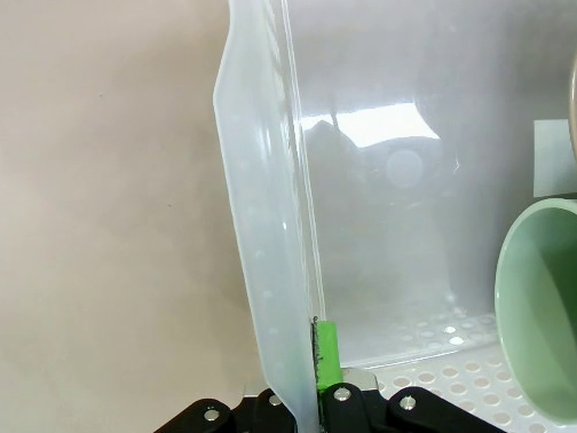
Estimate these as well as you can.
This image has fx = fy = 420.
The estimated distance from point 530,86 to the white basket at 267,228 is 13.9 cm.
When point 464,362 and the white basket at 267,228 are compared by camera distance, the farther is point 464,362.
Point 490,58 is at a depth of 14.7 cm.
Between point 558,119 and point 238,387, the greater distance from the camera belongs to point 238,387.
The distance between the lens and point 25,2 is 13.6 cm.
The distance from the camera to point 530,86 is 15.1 cm.
